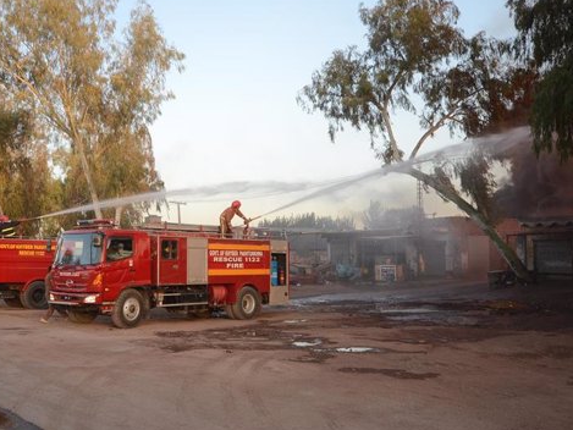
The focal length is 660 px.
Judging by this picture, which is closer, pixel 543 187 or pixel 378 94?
pixel 378 94

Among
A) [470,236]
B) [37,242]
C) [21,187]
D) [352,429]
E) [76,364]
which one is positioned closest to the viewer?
[352,429]

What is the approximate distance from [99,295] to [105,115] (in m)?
18.0

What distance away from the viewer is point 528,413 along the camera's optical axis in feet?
24.3

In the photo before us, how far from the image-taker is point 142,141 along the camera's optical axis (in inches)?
1263

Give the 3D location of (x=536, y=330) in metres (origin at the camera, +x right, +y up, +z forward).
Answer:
(5.62, -2.60, 15.41)

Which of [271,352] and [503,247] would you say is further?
[503,247]

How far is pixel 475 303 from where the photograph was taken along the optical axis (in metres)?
23.2

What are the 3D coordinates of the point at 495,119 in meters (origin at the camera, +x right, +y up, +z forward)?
(8.71, 4.02, 28.52)

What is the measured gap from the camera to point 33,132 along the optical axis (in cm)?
3419

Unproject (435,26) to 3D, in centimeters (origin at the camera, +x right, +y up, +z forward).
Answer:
(612, 779, 2793)

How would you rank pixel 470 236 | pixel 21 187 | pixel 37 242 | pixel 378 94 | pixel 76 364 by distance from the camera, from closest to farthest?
pixel 76 364
pixel 37 242
pixel 378 94
pixel 21 187
pixel 470 236

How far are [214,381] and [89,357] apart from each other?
10.2 ft

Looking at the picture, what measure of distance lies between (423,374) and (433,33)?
20864mm

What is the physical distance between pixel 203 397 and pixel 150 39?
26128mm

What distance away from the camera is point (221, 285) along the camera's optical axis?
18.3 m

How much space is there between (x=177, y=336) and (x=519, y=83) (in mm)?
20186

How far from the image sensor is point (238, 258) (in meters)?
18.7

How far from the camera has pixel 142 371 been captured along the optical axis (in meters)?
9.54

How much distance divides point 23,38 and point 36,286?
1363cm

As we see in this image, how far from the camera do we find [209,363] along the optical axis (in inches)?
410

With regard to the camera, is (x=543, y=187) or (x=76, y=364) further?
(x=543, y=187)

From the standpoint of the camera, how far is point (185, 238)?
1728 cm
